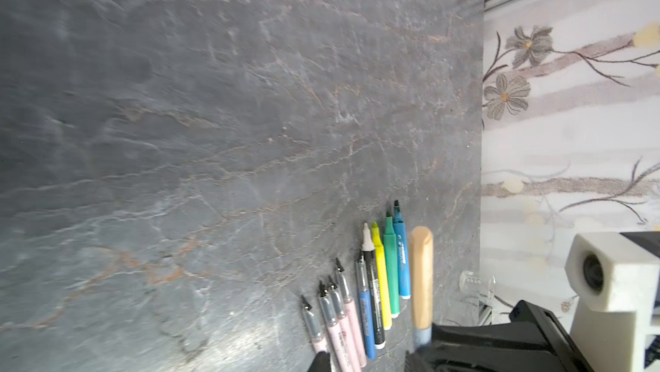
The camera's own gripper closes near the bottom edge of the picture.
is the blue pen near column 398, row 226 on the gripper's right side
Return JSON.

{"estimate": true}

How far ahead along the tool axis is the blue pen near column 398, row 226 from the TCP in centimetres? Return JSON.

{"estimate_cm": 21.7}

